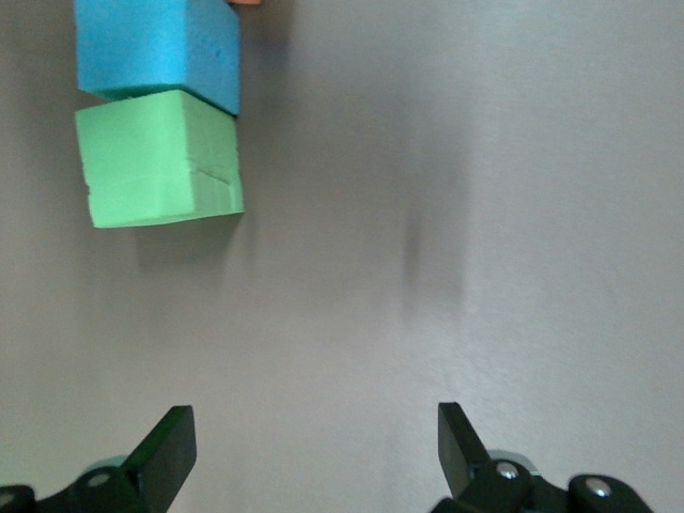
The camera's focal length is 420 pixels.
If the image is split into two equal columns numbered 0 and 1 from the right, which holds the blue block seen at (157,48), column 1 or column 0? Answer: Column 1
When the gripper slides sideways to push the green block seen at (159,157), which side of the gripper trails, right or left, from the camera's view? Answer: Right
